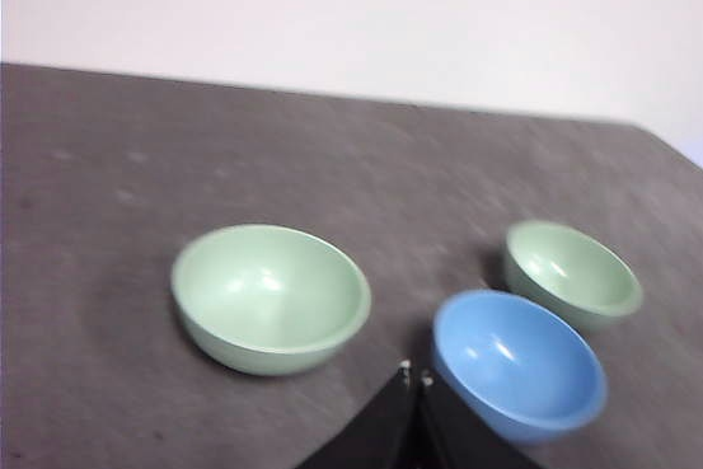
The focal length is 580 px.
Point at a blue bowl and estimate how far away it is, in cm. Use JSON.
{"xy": [518, 364], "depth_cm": 49.5}
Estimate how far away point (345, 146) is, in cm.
73.9
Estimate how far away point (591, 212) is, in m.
0.81
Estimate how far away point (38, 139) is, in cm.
56.0
